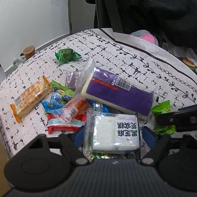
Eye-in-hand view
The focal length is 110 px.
how wide would u say the big purple pack at column 120, row 96 is
(a) 4.4cm
(b) 21.1cm
(c) 2.0cm
(d) 9.6cm
(a)
Figure out whether the bench at column 146, row 63 or the big purple pack at column 120, row 96 is nearer the camera.
(a) the big purple pack
(b) the bench
(a)
How far does the camera sit from the white pack at column 116, row 133?
(a) 13.4cm
(b) 9.4cm
(a)
